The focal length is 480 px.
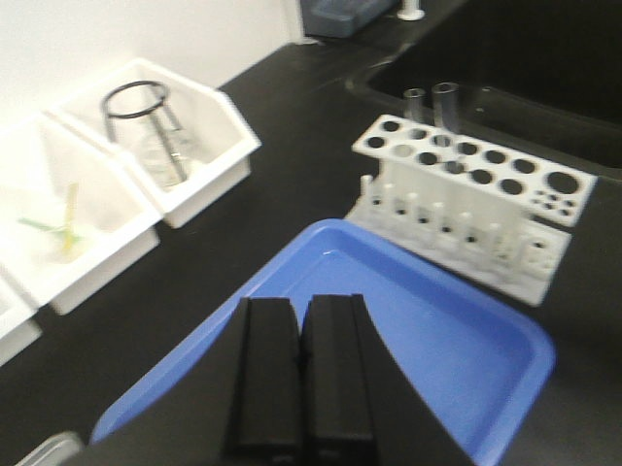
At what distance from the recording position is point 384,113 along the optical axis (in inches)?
28.67

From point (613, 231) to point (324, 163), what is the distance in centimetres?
34.9

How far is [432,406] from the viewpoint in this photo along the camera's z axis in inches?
15.92

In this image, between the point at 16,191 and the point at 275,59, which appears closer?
the point at 16,191

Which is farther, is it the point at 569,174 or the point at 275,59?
the point at 275,59

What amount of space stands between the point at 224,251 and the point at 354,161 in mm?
220

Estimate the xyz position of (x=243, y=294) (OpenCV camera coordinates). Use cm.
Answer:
(-5.4, 8.4, 47.7)

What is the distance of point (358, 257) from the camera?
52.6 cm

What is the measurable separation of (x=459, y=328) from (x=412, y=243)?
108mm

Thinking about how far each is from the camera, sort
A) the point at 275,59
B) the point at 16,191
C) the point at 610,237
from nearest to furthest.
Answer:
the point at 610,237 → the point at 16,191 → the point at 275,59

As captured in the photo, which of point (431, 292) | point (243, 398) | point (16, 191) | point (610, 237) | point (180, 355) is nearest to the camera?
point (243, 398)

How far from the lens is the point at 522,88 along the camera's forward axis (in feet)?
3.483

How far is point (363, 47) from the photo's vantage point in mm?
873

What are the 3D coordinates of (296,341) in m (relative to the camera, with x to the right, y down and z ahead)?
(0.000, 0.028, 0.101)

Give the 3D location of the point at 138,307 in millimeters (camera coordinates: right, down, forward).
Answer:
(-174, 106, 525)

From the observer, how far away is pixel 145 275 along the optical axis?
1.822ft

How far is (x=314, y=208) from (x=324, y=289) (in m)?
0.127

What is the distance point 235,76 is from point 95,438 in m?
0.630

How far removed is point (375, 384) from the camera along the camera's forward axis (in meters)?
0.085

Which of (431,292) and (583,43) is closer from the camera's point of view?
(431,292)

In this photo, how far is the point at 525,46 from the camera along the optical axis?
1.014 m

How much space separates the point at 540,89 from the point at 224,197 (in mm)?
779

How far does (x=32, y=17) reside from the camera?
578mm
